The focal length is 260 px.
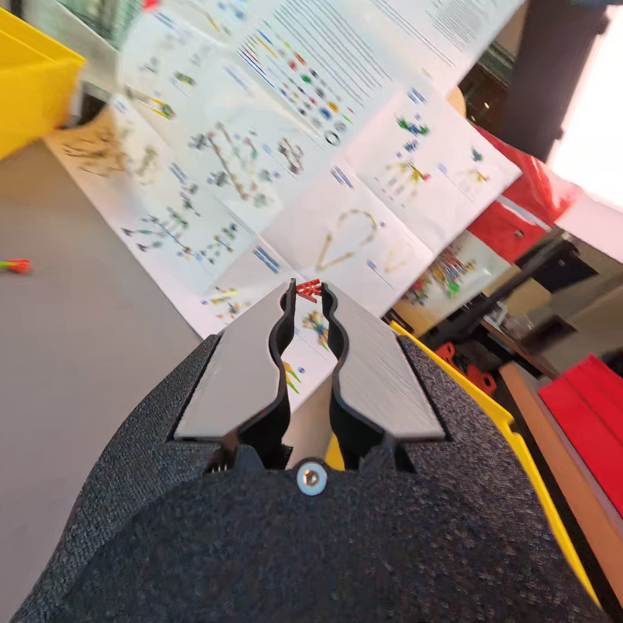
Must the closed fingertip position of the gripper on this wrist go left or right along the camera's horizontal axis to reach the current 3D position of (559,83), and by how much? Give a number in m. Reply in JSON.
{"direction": "right", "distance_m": 0.309}

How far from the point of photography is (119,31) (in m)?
3.789

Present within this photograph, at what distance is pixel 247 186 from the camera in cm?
32.8

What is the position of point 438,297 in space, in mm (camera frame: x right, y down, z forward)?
(203, -22, 420)

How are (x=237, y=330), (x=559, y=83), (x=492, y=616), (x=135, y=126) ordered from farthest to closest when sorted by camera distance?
1. (x=135, y=126)
2. (x=559, y=83)
3. (x=237, y=330)
4. (x=492, y=616)

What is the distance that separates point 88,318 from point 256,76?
33.9 centimetres

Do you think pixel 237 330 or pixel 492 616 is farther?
pixel 237 330

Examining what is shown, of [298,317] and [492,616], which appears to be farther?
[298,317]

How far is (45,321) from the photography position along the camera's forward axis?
21.6cm

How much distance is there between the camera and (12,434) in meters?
0.162

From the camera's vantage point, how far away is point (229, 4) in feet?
1.067

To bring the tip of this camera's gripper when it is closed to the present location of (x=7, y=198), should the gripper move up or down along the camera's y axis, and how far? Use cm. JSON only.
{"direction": "up", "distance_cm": 10.5}

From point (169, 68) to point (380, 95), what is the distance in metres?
0.284

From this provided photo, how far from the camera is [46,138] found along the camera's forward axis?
38.0 centimetres

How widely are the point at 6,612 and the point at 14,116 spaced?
0.433 metres

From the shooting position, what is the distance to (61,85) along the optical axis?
362mm

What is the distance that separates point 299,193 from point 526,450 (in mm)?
411

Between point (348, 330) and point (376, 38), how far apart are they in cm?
42.2

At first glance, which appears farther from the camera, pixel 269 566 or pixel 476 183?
pixel 476 183

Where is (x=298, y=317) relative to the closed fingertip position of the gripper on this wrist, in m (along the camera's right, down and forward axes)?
(-0.016, 0.022, 0.175)

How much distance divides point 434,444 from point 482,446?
0.011m

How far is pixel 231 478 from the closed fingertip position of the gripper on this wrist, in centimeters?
11.3

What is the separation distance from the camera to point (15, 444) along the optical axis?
160 millimetres

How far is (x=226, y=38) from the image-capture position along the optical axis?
12.81 inches

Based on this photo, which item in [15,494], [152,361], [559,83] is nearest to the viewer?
[15,494]

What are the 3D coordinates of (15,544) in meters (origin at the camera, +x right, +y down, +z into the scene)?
(-0.154, 0.121, 0.136)

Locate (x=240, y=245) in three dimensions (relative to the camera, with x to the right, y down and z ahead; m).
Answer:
(-0.089, -0.083, 0.329)
